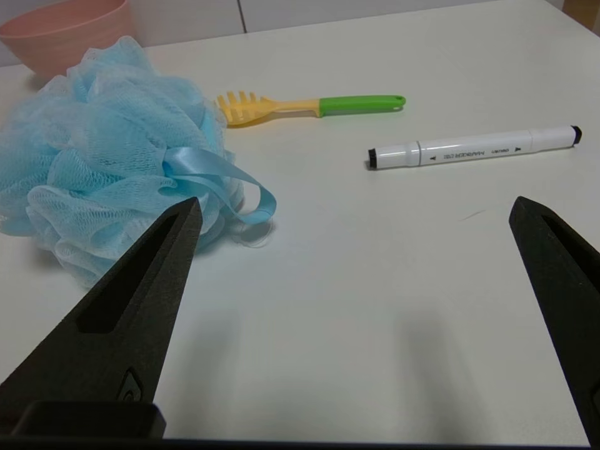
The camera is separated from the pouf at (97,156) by 206 millimeters.
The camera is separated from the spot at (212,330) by 224 millimeters.
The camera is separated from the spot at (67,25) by 552 millimeters.
